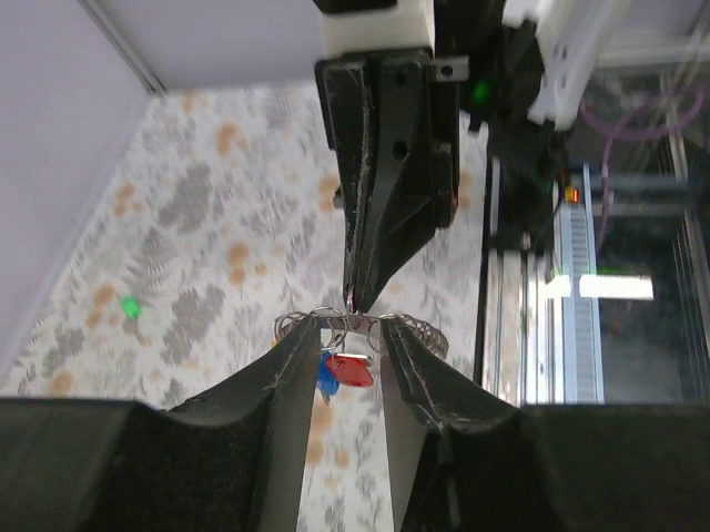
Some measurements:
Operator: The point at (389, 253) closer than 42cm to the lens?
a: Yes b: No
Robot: a
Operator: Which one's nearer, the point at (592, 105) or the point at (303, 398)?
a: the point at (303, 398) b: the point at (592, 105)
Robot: a
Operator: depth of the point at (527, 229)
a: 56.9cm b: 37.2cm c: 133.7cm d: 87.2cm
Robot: a
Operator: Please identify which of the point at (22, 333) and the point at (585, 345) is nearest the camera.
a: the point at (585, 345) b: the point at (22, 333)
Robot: a
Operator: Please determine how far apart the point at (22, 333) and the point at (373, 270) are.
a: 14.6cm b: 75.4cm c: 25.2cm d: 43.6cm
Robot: b
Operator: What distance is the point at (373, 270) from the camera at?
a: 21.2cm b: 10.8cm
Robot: a
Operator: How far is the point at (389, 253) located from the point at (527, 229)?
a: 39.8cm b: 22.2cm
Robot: a
